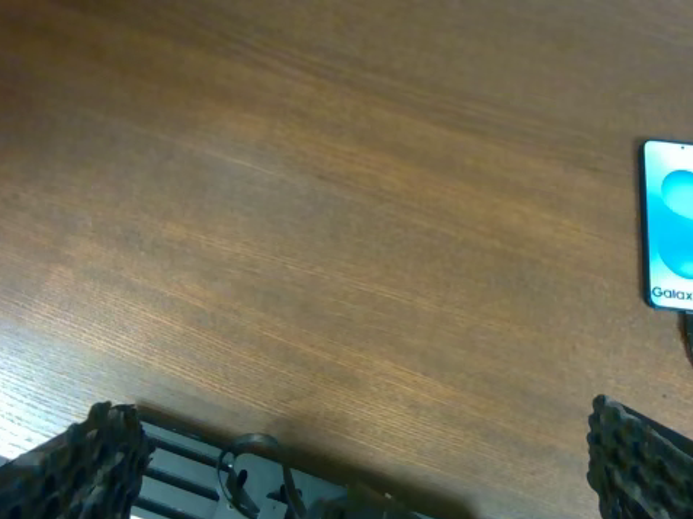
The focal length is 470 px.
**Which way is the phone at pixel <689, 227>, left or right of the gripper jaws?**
Hmm, right.

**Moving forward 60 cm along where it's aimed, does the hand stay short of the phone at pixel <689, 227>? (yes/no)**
No

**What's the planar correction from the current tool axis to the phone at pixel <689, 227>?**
Shift 28.0 cm to the right and 8.1 cm down.

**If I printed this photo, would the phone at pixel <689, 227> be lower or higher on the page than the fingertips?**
The phone at pixel <689, 227> is higher in the photo.

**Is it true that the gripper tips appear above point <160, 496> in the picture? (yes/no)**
Yes.

